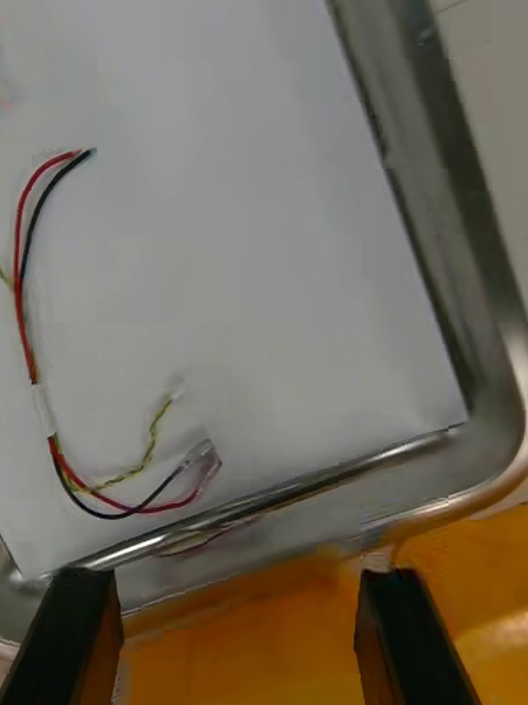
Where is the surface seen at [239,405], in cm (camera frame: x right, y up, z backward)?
(-1.1, -2.2, -22.9)

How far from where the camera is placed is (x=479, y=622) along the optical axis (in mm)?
196

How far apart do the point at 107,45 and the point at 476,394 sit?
19.5 centimetres

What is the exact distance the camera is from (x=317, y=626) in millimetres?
231

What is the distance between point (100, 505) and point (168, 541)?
1.34 inches

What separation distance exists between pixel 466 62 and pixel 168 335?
0.502 ft

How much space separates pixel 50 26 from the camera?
0.181 m

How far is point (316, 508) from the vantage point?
233mm

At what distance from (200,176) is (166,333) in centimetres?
6.4

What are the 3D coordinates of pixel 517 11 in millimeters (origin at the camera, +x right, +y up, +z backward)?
(92, 123, -191)

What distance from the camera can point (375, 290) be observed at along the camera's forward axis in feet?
0.712

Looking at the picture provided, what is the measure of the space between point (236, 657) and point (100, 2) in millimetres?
258

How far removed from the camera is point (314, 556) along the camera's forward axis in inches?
8.80

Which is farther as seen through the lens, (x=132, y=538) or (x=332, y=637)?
(x=132, y=538)

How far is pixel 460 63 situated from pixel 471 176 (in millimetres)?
50

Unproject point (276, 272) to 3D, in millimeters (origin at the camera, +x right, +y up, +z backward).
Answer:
(5, 32, -213)

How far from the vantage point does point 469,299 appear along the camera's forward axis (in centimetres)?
20.4

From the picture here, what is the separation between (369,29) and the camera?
185 mm

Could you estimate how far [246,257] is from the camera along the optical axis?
0.210 metres

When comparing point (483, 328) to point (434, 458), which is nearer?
point (483, 328)

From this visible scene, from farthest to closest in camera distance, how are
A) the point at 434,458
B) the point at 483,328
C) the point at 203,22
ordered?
the point at 434,458 → the point at 483,328 → the point at 203,22

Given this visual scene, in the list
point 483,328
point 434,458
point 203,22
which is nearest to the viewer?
point 203,22

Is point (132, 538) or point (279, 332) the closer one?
point (279, 332)
